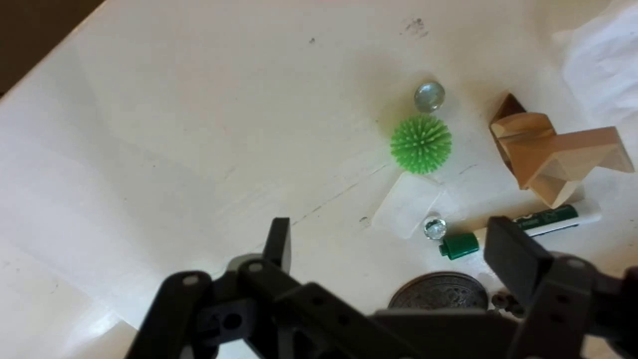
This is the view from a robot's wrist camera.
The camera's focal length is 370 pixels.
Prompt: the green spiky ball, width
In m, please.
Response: 0.036

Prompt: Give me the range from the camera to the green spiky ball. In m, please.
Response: 0.225

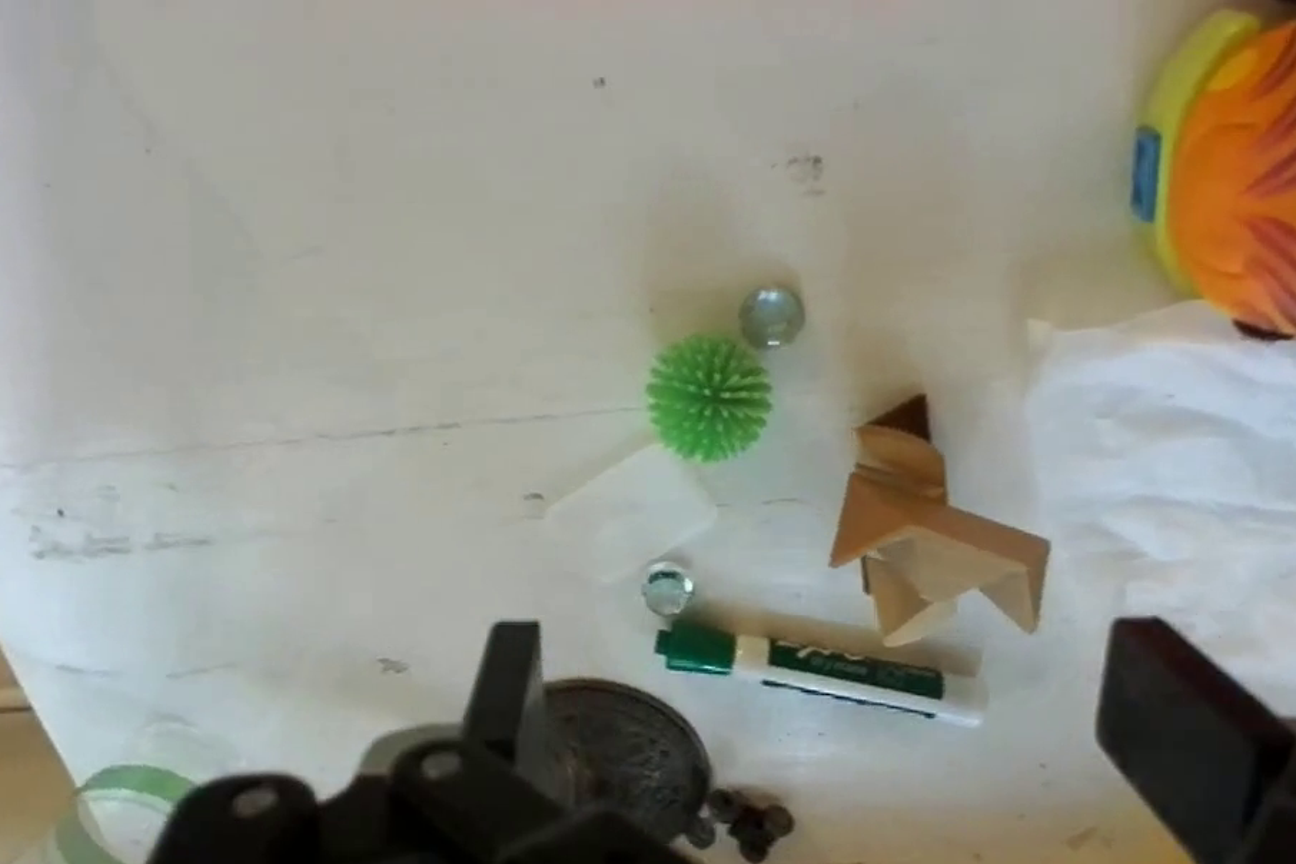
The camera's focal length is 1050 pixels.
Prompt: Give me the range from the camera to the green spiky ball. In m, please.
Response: 0.307

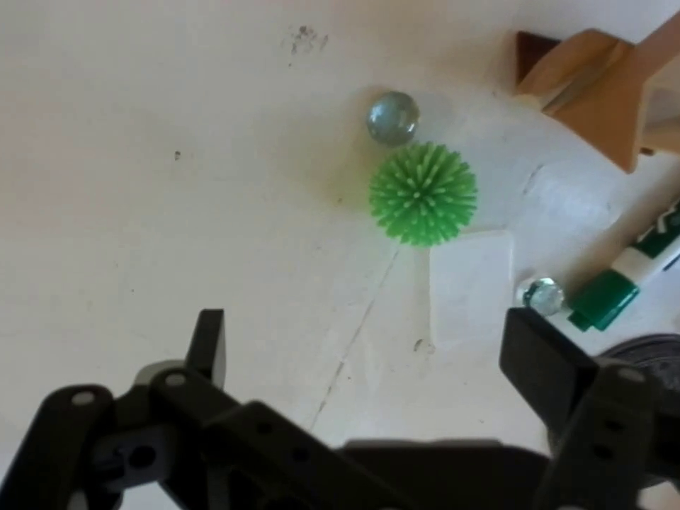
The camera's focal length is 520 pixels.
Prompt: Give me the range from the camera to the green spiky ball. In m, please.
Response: 0.182

